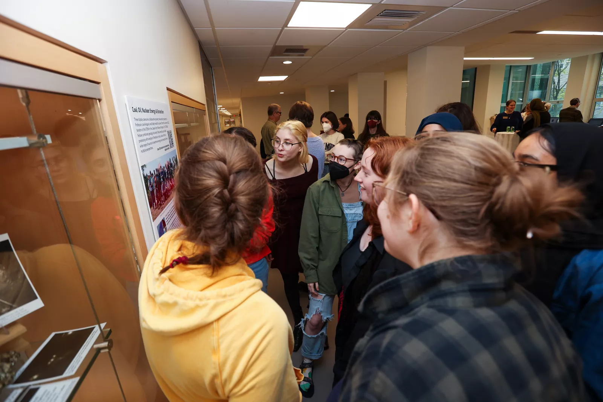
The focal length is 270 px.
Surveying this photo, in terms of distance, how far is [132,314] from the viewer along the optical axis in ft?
3.58

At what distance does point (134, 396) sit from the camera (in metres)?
1.03

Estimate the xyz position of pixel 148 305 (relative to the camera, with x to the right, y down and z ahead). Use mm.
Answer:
(-397, 271, 691)

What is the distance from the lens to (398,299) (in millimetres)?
683

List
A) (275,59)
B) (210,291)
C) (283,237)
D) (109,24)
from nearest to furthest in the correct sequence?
(210,291)
(109,24)
(283,237)
(275,59)

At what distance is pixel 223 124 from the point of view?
22.2 m

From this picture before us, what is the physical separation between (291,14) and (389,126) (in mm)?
8718

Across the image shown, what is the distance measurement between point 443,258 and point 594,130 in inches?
42.6

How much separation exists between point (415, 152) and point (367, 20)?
127 inches

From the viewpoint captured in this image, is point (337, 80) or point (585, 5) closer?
point (585, 5)

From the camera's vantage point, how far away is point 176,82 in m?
1.95

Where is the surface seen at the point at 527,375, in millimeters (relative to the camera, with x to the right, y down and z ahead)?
(458, 353, 539)

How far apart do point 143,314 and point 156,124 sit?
1.06m

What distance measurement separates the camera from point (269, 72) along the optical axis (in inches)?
251

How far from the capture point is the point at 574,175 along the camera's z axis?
108cm

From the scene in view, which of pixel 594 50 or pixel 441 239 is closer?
pixel 441 239

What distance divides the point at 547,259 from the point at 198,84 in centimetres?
341

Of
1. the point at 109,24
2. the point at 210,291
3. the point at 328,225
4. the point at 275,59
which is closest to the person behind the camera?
the point at 210,291

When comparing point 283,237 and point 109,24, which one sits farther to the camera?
point 283,237

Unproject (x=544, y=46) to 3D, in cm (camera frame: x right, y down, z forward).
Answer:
(590, -374, 647)

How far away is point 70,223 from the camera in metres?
0.82

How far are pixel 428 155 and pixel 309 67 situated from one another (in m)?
6.17

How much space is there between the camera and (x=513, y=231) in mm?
627
